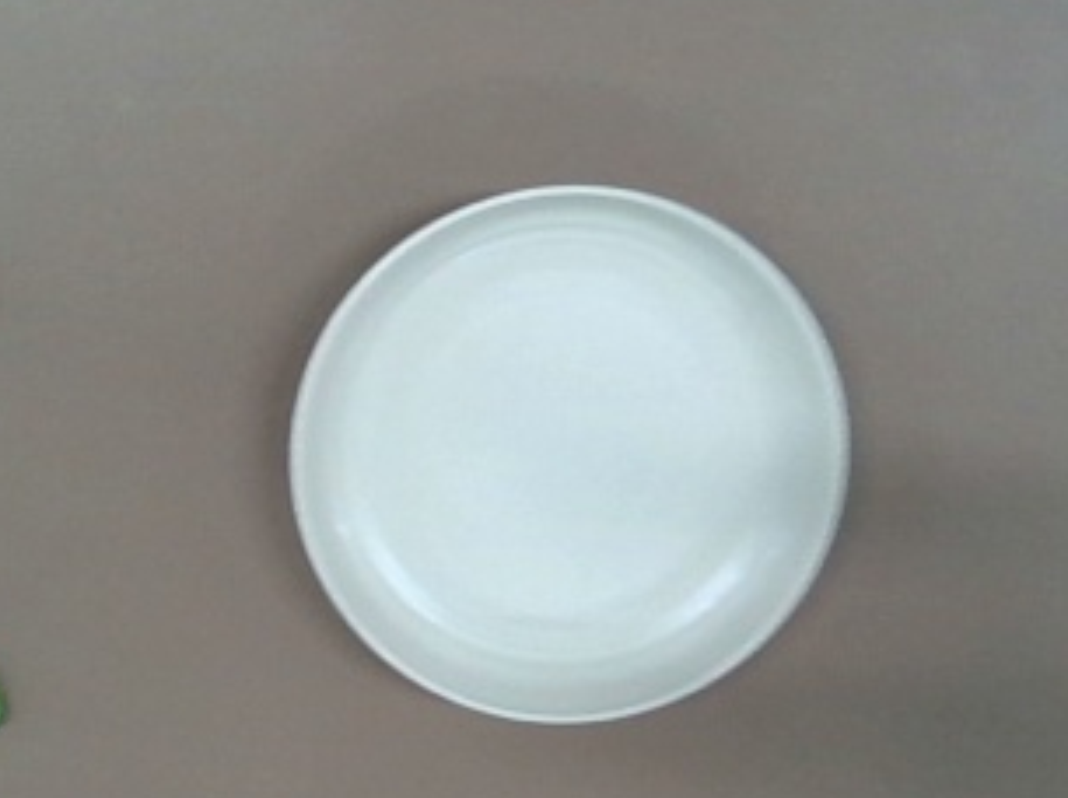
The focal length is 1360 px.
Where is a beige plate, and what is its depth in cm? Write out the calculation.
Position in the image: (572, 456)
Edge pixels: (288, 455), (849, 455)
Apparent span = 849 - 288 = 561 px
True span ≈ 20.1 cm
Depth = focal length * true span / apparent span = 1360 * 20.1 / 561 = 48.7 cm
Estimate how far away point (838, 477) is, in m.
0.489
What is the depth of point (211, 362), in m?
0.502
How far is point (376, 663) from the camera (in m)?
0.533
